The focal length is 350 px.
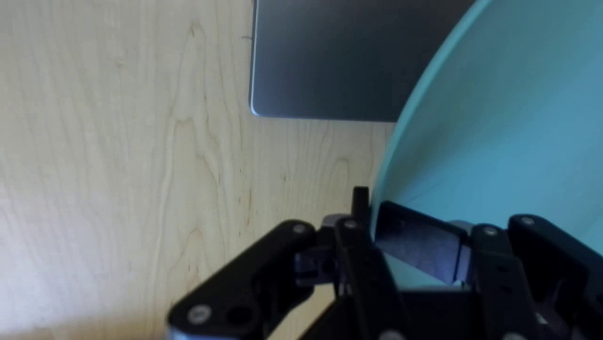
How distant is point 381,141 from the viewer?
32.2 cm

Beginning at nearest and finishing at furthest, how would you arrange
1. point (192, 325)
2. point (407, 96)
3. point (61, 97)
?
point (192, 325) < point (61, 97) < point (407, 96)

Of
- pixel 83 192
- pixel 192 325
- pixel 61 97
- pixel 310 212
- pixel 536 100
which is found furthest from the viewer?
pixel 310 212

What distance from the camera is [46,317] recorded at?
0.29 metres

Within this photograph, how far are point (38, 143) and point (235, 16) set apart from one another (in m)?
0.16

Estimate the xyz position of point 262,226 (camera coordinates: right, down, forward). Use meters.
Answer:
(-0.039, 0.050, 0.317)

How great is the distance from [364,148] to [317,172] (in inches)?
1.95

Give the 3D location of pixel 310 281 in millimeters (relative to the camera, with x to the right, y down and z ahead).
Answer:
(2, 39, 123)

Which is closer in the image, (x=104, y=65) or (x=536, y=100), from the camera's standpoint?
(x=536, y=100)

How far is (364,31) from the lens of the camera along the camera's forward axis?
0.27 metres

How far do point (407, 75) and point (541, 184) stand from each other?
152 millimetres

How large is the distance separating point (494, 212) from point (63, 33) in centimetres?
27.0

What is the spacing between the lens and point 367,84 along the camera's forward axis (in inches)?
11.15

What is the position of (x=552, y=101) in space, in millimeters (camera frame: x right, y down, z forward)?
(108, -31, 151)

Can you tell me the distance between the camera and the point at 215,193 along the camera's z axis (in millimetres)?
290

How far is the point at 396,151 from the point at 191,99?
17.2cm

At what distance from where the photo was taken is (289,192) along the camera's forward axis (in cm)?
31.2

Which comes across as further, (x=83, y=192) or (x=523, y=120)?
(x=83, y=192)

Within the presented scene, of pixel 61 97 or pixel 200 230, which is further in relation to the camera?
pixel 200 230

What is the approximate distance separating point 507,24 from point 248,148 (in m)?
0.20

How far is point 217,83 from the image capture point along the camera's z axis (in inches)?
10.04

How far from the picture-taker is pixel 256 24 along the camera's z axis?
240 millimetres

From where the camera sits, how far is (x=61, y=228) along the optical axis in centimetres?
26.2
